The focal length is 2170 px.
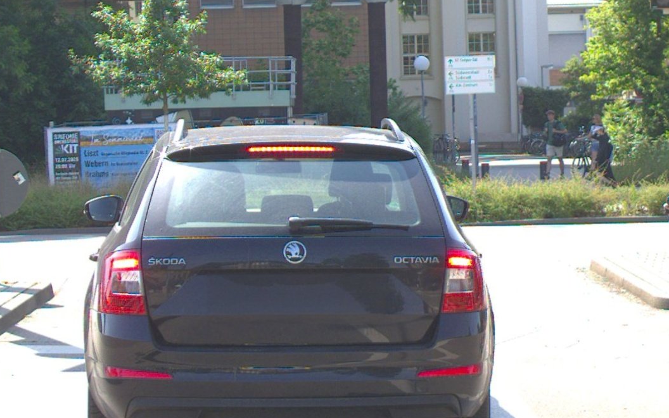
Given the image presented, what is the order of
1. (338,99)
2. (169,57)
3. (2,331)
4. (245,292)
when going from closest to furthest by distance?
1. (245,292)
2. (2,331)
3. (169,57)
4. (338,99)

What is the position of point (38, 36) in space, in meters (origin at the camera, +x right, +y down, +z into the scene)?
(-7.88, -4.56, 57.56)

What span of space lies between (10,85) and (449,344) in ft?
165

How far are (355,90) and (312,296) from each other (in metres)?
58.6

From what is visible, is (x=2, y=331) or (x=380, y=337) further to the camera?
(x=2, y=331)

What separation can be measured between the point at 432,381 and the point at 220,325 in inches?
34.6

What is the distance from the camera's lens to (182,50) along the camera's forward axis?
4469 cm

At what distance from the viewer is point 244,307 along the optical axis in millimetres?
8488

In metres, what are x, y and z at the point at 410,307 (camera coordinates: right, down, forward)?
(0.30, 0.38, 8.54)

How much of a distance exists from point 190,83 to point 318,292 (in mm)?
36533

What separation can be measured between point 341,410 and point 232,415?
421 millimetres

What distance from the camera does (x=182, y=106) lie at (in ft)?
148

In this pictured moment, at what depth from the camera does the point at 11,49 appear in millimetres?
56791

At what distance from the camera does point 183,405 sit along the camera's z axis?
27.7ft

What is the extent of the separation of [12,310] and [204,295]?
778 cm

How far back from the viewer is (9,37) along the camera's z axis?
57331 mm

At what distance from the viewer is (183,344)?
8.41 m

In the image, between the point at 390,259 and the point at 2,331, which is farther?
the point at 2,331

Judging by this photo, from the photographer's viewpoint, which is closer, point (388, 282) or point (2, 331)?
point (388, 282)

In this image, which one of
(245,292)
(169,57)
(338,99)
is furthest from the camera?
(338,99)

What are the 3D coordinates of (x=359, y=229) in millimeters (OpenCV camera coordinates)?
(98, 81, 8524)

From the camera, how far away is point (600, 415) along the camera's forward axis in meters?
11.2

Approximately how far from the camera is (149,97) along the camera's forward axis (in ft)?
182
